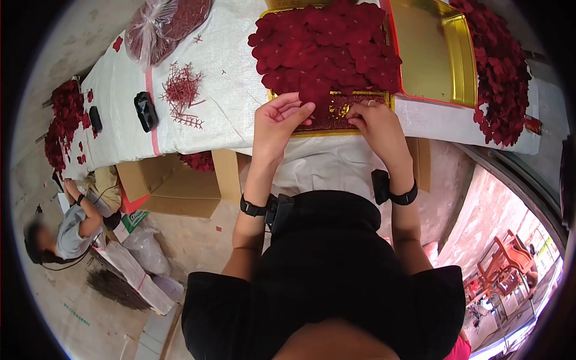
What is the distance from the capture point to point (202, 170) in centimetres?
94.8

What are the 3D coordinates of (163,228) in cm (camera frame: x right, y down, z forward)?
(-126.8, 44.5, 144.5)

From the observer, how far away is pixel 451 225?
3.773 feet

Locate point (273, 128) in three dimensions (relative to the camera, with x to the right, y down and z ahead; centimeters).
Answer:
(-2.8, -7.6, 25.2)

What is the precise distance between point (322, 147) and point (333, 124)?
5.6 cm

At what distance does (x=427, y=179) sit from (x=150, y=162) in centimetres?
140.5

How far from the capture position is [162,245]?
1.43 meters

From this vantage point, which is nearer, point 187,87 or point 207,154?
point 187,87

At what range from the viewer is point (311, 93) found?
0.806ft

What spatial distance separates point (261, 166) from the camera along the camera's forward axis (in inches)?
10.30

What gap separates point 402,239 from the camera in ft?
1.08

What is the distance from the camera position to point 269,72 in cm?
26.9

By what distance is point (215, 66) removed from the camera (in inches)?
12.19

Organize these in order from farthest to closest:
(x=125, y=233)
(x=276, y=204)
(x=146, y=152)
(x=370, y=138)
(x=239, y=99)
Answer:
(x=125, y=233) → (x=146, y=152) → (x=239, y=99) → (x=276, y=204) → (x=370, y=138)

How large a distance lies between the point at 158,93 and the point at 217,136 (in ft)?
0.70

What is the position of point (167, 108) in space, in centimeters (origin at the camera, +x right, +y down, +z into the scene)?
(-30.8, -18.0, 34.8)

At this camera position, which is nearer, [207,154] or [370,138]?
[370,138]

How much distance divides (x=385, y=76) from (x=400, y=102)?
0.10 metres

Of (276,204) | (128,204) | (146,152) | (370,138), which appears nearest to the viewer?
(370,138)

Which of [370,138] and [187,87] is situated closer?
[370,138]

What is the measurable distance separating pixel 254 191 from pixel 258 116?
11.6 cm

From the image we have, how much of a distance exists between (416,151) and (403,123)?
0.42 meters

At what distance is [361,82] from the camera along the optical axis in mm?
262
